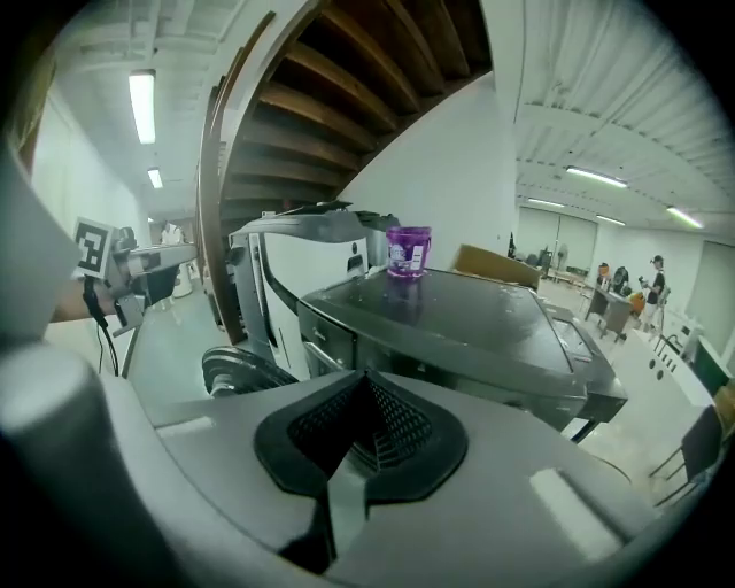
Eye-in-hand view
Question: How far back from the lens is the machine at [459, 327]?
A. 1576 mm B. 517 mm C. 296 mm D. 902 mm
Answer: C

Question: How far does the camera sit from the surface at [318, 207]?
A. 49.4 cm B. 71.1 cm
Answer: B

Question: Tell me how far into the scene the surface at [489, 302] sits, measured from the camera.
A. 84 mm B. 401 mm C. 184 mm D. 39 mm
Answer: B

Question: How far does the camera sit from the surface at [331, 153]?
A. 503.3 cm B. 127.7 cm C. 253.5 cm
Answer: B

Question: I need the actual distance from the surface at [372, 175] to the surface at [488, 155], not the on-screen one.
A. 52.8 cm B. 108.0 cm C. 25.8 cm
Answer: B

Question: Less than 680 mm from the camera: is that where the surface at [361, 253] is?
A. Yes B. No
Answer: B

